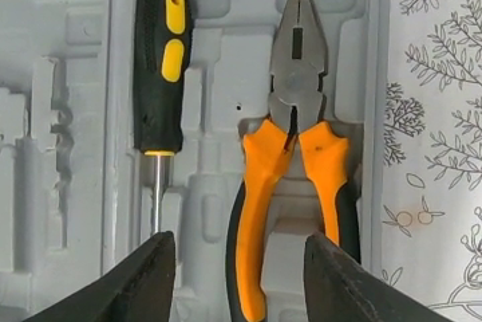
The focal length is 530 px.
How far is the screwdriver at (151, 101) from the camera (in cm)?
24.4
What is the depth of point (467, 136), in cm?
22.6
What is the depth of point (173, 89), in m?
0.240
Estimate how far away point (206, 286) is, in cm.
25.5
